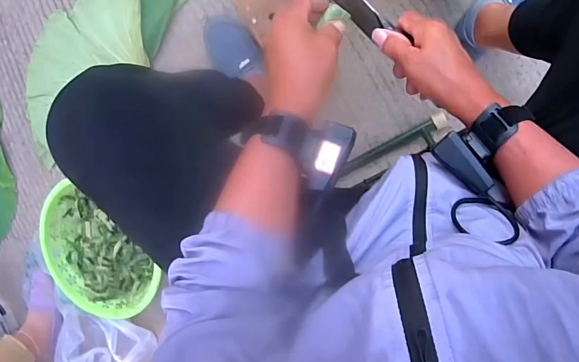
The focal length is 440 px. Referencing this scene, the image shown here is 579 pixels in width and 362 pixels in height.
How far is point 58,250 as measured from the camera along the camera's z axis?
36.18 inches

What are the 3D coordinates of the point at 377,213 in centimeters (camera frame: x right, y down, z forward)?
(8.7, 3.2, 42.4)

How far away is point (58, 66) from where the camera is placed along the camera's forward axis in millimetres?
901

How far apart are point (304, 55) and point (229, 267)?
211mm

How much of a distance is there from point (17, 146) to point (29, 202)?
0.489ft

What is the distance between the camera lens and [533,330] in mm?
194

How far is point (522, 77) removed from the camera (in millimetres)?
742

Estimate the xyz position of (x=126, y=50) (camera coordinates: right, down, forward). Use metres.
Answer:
(-0.337, -0.272, 0.832)

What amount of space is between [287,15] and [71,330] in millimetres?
885

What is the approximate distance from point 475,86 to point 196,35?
613 mm

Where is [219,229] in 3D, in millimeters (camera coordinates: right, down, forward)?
(-60, 41, 369)

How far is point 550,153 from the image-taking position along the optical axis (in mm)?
357

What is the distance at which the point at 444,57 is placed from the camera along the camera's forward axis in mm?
404

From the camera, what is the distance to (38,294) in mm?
983

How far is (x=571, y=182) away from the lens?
0.33 m

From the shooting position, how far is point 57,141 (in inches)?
16.12
